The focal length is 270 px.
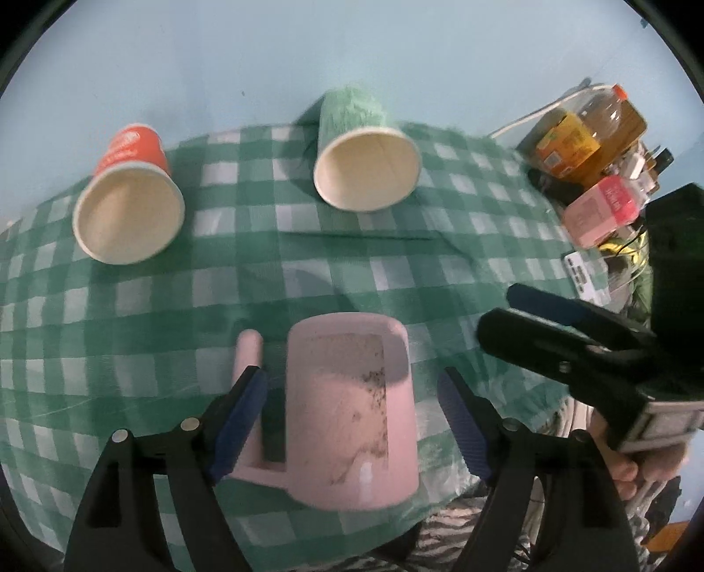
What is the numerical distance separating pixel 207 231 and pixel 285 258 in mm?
69

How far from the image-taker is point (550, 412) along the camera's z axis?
0.716ft

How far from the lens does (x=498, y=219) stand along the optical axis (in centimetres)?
28.6

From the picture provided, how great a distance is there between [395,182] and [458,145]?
19.0cm

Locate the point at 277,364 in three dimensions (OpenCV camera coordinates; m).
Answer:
(-0.048, 0.045, 0.172)

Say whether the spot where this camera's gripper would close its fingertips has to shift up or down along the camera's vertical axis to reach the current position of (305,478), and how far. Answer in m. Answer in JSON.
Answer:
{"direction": "down", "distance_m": 0.048}

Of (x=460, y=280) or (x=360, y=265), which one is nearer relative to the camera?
(x=360, y=265)

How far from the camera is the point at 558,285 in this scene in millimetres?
285

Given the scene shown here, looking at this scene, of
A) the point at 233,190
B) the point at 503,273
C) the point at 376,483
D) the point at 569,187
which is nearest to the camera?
the point at 376,483

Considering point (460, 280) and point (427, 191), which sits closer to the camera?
point (460, 280)

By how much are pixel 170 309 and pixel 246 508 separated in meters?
0.15

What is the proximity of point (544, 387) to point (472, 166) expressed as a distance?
293mm

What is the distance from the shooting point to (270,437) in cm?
15.4

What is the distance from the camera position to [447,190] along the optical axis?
0.905 ft

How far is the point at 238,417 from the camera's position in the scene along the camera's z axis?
0.274 ft

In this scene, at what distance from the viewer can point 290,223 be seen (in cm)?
21.0

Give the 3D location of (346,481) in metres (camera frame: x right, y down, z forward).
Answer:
(-0.002, 0.080, 0.097)

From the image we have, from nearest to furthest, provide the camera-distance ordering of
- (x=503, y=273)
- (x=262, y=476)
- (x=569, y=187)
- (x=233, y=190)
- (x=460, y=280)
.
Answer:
1. (x=262, y=476)
2. (x=233, y=190)
3. (x=460, y=280)
4. (x=503, y=273)
5. (x=569, y=187)

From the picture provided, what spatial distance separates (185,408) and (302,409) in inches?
3.70

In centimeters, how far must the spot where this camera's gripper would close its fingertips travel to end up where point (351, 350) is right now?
1.4

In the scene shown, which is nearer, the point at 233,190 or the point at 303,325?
the point at 303,325

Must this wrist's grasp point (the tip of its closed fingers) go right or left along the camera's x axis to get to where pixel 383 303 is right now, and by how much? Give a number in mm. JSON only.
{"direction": "right", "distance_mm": 26}

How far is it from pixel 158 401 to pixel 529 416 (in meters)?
0.32

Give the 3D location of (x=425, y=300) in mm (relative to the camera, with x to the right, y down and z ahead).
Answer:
(63, 3, 219)

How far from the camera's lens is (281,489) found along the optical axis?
5.62 inches

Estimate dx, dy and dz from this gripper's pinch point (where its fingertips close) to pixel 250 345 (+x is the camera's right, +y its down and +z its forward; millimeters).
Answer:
(-61, -5, 26)

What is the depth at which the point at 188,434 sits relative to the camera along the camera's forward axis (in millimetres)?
66
